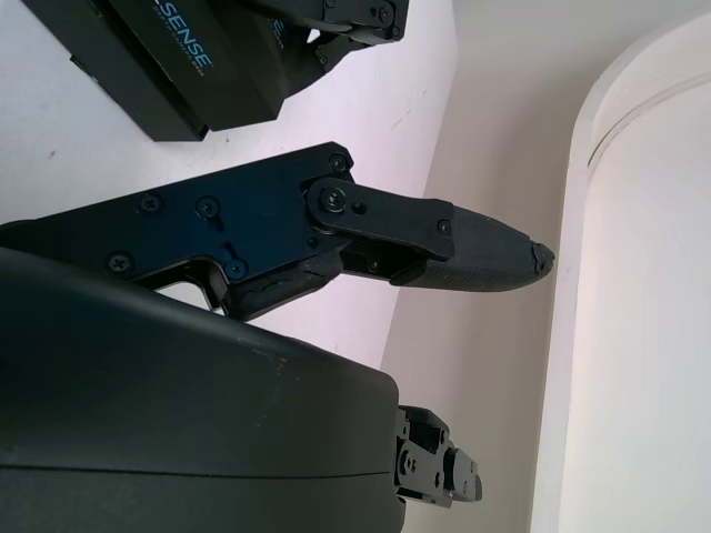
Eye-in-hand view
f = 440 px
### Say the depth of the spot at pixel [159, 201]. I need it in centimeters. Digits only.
7.7

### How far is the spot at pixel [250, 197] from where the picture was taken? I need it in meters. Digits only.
0.084

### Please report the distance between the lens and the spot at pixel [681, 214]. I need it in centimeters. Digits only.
62.4

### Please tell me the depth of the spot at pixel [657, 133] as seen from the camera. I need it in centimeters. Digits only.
68.4

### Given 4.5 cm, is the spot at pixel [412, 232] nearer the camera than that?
no

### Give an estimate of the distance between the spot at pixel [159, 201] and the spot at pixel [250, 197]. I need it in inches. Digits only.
0.6

